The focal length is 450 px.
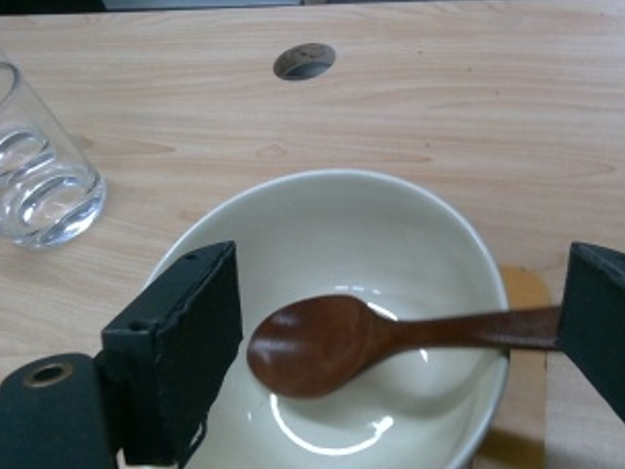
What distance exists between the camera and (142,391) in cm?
6.9

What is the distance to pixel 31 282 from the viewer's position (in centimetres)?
27.6

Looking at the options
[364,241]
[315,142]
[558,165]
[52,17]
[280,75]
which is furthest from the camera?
[52,17]

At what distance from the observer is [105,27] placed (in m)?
0.464

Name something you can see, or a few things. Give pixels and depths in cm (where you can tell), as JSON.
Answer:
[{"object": "white bowl", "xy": [338, 225], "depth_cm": 18.2}, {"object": "glasses", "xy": [23, 171]}, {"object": "wooden spoon", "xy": [338, 348], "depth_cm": 15.2}]

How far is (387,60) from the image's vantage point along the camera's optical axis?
12.81 inches

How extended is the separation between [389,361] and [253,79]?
0.818 ft

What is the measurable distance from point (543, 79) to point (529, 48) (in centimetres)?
3.6

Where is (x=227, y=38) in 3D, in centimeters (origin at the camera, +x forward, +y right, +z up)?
(39.7, -7.3, 17.0)

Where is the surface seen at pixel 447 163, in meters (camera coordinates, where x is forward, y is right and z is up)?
(0.252, 0.078, 0.041)

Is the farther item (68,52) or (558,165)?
(68,52)

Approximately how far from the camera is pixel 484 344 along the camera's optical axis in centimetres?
12.2

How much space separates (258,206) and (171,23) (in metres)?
0.341

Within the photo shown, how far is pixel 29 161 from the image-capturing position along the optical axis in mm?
253

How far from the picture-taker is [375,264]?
7.34 inches

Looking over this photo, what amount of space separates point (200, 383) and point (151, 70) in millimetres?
371

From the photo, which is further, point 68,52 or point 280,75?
point 68,52

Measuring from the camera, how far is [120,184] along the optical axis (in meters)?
0.312
